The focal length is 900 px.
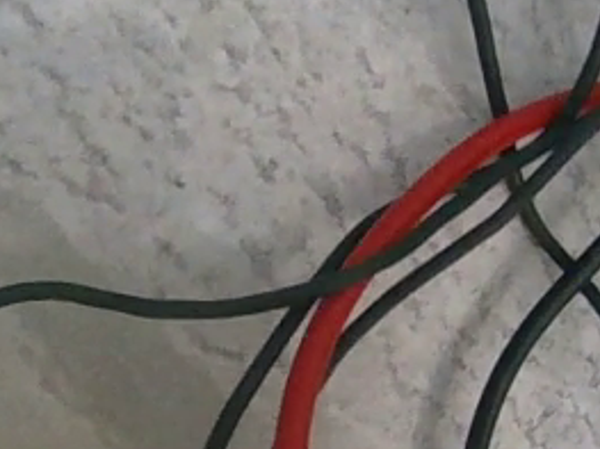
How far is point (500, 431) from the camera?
0.359 ft

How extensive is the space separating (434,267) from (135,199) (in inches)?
1.35

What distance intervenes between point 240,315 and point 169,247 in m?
0.011

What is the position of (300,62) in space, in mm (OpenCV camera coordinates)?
(0, -17, 98)

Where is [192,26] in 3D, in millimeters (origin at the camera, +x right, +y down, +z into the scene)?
(-11, -20, 94)

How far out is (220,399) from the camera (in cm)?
9.9

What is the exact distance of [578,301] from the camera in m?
0.111

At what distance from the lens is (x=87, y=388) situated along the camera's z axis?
95 mm

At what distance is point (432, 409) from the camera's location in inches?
4.19

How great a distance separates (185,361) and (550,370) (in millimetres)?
45

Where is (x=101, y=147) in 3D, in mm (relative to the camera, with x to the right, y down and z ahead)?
(-21, -8, 93)

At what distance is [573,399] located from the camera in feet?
0.367

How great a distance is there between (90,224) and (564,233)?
5.6 centimetres

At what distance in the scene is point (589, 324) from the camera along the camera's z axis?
111 mm

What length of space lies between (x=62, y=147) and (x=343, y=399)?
0.042 meters

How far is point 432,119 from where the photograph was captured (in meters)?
0.103

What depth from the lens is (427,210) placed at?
9.7 centimetres
